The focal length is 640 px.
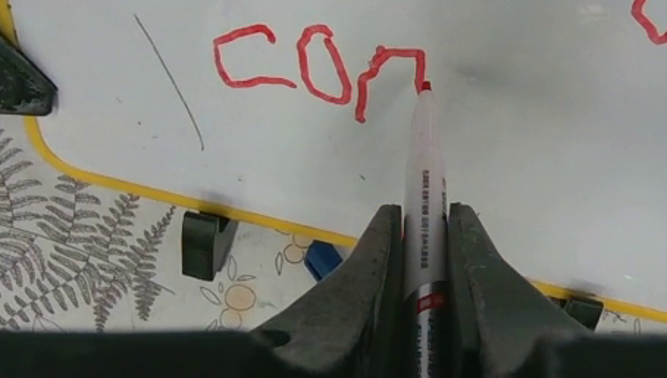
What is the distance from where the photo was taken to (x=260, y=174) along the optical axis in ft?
0.830

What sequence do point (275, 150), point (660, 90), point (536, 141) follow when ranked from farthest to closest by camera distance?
1. point (275, 150)
2. point (536, 141)
3. point (660, 90)

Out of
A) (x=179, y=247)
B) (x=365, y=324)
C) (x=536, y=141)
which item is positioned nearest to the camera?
(x=365, y=324)

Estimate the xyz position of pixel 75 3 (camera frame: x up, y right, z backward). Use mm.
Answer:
(62, -85, -221)

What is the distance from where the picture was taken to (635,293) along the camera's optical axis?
0.790ft

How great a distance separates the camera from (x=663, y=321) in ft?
0.813

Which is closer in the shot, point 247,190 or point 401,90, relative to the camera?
point 401,90

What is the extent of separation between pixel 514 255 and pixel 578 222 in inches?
1.18

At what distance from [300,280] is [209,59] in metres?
0.108

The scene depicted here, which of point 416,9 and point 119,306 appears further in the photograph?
point 119,306

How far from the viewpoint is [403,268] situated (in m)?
0.120

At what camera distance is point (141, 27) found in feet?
0.724

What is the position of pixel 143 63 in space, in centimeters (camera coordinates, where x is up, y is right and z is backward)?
(4.4, -6.6, -23.2)

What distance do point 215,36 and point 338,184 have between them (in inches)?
2.80

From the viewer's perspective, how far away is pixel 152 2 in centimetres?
21.3

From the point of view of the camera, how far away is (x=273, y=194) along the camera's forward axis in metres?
0.258

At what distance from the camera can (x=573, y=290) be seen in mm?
250

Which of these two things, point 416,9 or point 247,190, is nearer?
point 416,9

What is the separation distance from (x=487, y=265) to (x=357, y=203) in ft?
0.487

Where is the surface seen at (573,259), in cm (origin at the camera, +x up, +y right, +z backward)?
(-2.8, 9.4, -23.9)

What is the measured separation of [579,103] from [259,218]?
138 mm

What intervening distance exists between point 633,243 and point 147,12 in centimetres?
19.0

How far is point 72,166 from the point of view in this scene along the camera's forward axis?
0.904 feet
